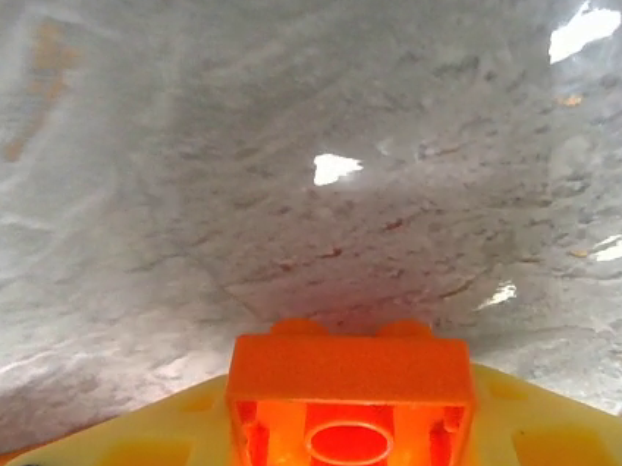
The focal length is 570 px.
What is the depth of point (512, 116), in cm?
7.2
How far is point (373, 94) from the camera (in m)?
0.071
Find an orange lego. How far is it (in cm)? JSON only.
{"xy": [351, 427], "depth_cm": 8.4}
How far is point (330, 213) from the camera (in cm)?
8.2
